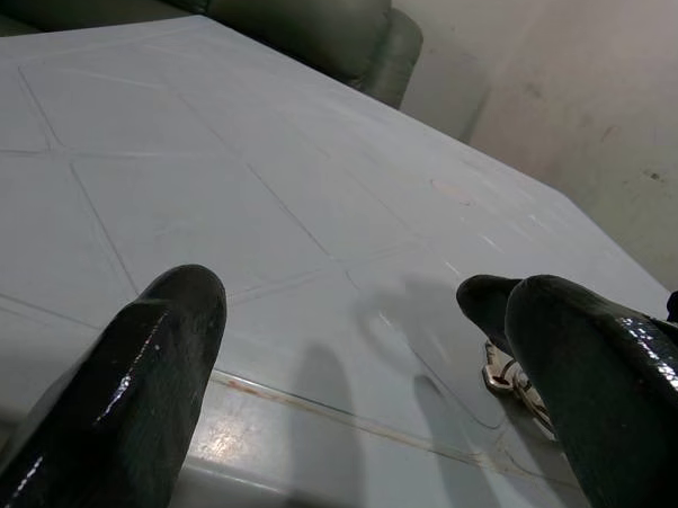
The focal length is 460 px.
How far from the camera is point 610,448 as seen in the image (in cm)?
6.9

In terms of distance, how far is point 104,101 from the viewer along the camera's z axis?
0.28 meters

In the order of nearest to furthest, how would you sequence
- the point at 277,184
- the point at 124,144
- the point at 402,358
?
the point at 402,358 → the point at 124,144 → the point at 277,184

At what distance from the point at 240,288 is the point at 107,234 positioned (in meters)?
0.06

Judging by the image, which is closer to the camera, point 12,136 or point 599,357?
point 599,357

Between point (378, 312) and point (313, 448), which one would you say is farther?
point (378, 312)

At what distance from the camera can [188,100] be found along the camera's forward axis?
354 millimetres

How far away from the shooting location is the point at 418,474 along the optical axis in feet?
0.50

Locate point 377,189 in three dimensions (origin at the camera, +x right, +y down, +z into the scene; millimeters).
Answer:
(33, -54, 386)

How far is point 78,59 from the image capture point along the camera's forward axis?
319mm

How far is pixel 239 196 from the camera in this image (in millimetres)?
258

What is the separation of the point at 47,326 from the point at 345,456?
0.10 meters

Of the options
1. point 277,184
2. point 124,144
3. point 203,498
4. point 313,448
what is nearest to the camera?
point 203,498

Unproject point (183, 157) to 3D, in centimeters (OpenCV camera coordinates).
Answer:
(-9.1, -5.7, 26.7)

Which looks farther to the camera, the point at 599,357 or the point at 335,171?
the point at 335,171

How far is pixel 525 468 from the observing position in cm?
17.9

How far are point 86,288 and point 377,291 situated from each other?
0.456 feet

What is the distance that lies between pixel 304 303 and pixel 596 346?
142mm

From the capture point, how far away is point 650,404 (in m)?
0.06

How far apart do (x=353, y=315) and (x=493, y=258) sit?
0.673ft

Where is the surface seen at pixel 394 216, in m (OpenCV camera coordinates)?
(0.043, -0.028, 0.349)

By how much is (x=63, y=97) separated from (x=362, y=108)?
1.547 ft

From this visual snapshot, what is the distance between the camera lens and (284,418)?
146mm
